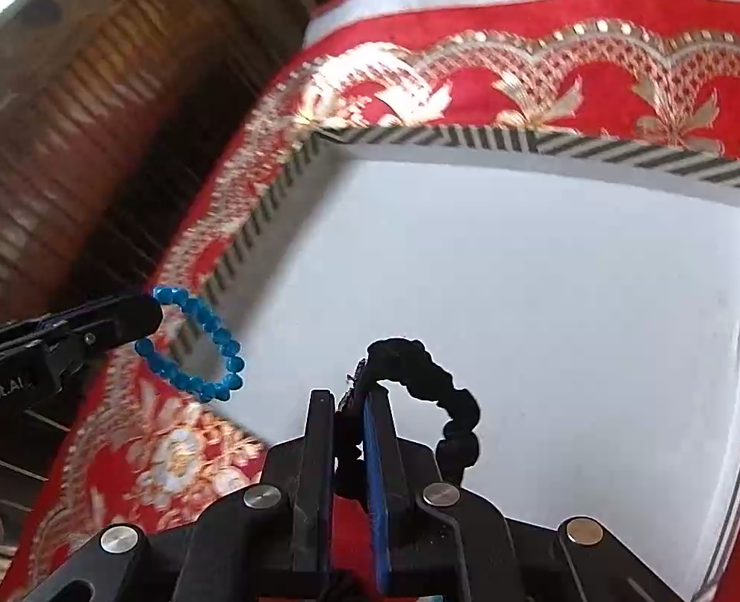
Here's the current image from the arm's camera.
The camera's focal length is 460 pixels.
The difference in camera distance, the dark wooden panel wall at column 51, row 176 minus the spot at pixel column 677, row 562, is 0.27m.
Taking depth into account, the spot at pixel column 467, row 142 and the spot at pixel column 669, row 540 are 0.26m apart.
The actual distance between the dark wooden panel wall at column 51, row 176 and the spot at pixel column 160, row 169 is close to 0.15m.
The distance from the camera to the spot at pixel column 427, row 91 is 0.36m.
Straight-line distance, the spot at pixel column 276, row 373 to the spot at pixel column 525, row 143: 0.22m.
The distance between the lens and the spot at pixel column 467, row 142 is 0.29m.
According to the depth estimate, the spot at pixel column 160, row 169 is 0.53m from the camera.
